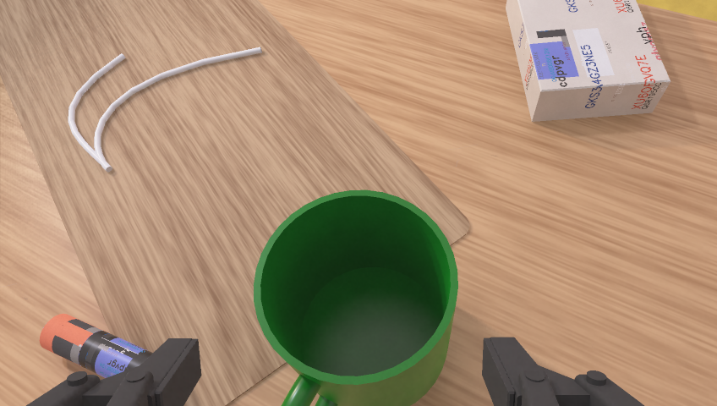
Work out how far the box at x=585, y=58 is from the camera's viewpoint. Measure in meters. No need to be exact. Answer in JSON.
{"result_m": 0.32}
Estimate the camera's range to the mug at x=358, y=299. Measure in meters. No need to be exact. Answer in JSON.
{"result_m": 0.29}
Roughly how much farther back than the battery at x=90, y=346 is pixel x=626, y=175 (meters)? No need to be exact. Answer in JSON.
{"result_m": 0.04}
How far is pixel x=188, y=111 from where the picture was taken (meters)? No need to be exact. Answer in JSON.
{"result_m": 0.38}
